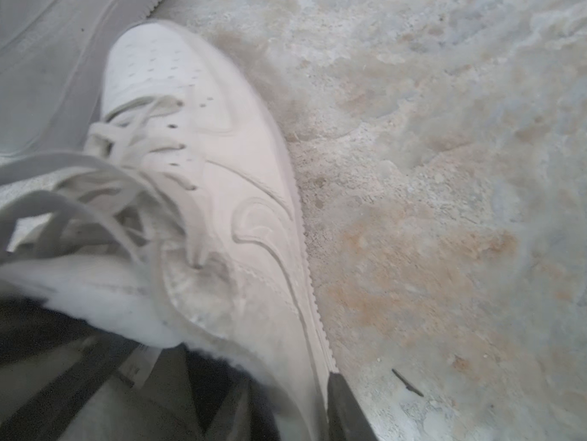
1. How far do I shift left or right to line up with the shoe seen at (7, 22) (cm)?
left 14.6
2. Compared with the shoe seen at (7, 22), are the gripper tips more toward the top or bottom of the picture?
bottom
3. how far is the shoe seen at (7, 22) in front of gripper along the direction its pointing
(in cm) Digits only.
11.3
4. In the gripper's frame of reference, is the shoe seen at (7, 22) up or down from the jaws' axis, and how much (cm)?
up 10.7
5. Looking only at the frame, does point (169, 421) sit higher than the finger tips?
no
